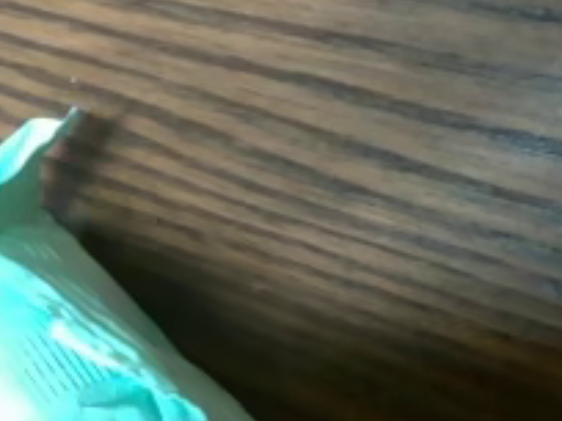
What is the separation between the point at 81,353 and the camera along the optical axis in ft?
0.290

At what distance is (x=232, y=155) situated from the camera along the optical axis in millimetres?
108

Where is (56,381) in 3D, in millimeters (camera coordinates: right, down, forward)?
(-23, 17, 87)

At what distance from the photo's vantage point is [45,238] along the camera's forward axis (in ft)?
0.348

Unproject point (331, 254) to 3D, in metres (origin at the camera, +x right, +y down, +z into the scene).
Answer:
(0.005, 0.005, 0.105)

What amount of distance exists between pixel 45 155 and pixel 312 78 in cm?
4.1

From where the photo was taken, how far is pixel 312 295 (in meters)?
0.107

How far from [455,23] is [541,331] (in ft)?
0.107

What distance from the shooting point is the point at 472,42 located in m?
0.094

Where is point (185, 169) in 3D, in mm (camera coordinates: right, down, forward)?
(-12, -5, 112)

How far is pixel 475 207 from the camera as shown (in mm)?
97

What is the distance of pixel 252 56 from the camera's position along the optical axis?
0.105 metres

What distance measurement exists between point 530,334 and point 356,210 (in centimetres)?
2.2

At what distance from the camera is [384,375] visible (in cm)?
10.4

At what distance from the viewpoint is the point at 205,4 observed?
0.107 metres

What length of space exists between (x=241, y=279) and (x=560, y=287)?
3.7 cm

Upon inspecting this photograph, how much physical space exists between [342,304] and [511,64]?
0.032 m
